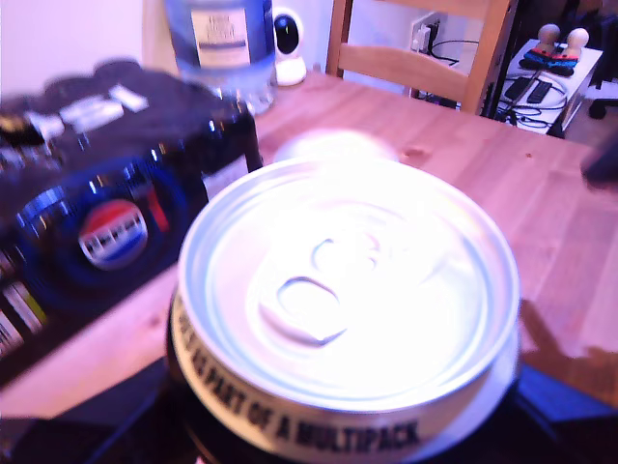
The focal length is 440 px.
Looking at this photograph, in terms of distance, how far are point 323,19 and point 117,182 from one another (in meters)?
0.730

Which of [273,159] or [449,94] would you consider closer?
[273,159]

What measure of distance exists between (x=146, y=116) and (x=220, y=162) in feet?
0.291

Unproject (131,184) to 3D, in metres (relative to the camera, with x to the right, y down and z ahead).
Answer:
(-0.162, -0.047, 0.388)

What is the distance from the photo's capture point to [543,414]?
0.068 meters

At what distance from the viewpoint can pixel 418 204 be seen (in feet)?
0.266

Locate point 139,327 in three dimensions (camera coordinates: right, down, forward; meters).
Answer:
(-0.162, 0.082, 0.403)

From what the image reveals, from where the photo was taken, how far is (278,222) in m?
0.077

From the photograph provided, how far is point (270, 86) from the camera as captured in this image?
69.9 centimetres

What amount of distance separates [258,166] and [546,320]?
0.335m

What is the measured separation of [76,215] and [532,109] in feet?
4.751

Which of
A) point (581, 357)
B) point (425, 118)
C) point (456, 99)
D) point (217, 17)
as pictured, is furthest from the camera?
point (456, 99)

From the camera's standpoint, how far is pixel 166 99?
18.95 inches

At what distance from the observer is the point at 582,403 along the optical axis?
7.0 centimetres

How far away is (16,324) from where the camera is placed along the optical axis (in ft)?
1.134

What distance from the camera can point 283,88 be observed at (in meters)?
0.779

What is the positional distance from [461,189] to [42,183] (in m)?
0.450

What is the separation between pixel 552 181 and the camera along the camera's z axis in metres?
0.561

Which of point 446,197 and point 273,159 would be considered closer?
point 446,197

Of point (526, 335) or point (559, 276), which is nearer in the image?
point (526, 335)

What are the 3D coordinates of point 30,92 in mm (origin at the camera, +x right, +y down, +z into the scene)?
(-327, -166, 502)

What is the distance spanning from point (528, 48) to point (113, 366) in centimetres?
198.1

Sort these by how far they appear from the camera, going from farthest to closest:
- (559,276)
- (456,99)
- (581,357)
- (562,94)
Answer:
(562,94)
(456,99)
(559,276)
(581,357)
